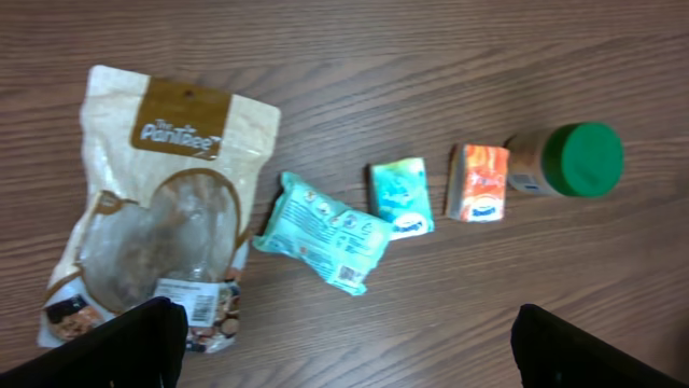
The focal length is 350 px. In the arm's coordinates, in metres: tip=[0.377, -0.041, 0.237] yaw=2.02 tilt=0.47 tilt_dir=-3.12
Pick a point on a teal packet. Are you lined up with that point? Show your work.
Teal packet: at (321, 232)
Where the gripper would land: (293, 226)
Offset right in the picture ≈ 0.026 m
Offset up in the picture ≈ -0.007 m
Picture right, in the arm's axes = (cos(yaw), sin(yaw)) = (cos(2.02), sin(2.02)) = (-0.434, 0.901)
Picture up, in the arm's axes = (-sin(yaw), cos(yaw)) = (-0.901, -0.434)
Move = offset right × picture right + offset up × picture up = 0.026 × (-0.434, 0.901) + (-0.007) × (-0.901, -0.434) = (-0.005, 0.026) m
Target = tip + move = (0.377, -0.041) + (-0.005, 0.026) = (0.372, -0.015) m
Length of the move = √((-0.005)² + 0.026²) = 0.026 m
Lined up (within 0.02 m)? 0.026 ≥ 0.02, so no
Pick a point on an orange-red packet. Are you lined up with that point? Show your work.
Orange-red packet: at (475, 205)
Where the gripper would land: (293, 226)
Offset right in the picture ≈ 0.176 m
Offset up in the picture ≈ 0.017 m
Picture right, in the arm's axes = (cos(yaw), sin(yaw)) = (cos(2.02), sin(2.02)) = (-0.434, 0.901)
Picture up, in the arm's axes = (-sin(yaw), cos(yaw)) = (-0.901, -0.434)
Move = offset right × picture right + offset up × picture up = 0.176 × (-0.434, 0.901) + 0.017 × (-0.901, -0.434) = (-0.092, 0.151) m
Target = tip + move = (0.377, -0.041) + (-0.092, 0.151) = (0.285, 0.110) m
Length of the move = √((-0.092)² + 0.151²) = 0.177 m
Lined up (within 0.02 m)? 0.177 ≥ 0.02, so no
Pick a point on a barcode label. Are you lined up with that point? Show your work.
Barcode label: at (192, 294)
Where the gripper would land: (293, 226)
Offset right in the picture ≈ -0.083 m
Offset up in the picture ≈ -0.057 m
Picture right, in the arm's axes = (cos(yaw), sin(yaw)) = (cos(2.02), sin(2.02)) = (-0.434, 0.901)
Picture up, in the arm's axes = (-sin(yaw), cos(yaw)) = (-0.901, -0.434)
Move = offset right × picture right + offset up × picture up = -0.083 × (-0.434, 0.901) + (-0.057) × (-0.901, -0.434) = (0.087, -0.050) m
Target = tip + move = (0.377, -0.041) + (0.087, -0.050) = (0.464, -0.091) m
Length of the move = √(0.087² + (-0.050)²) = 0.100 m
Lined up (within 0.02 m)? 0.100 ≥ 0.02, so no
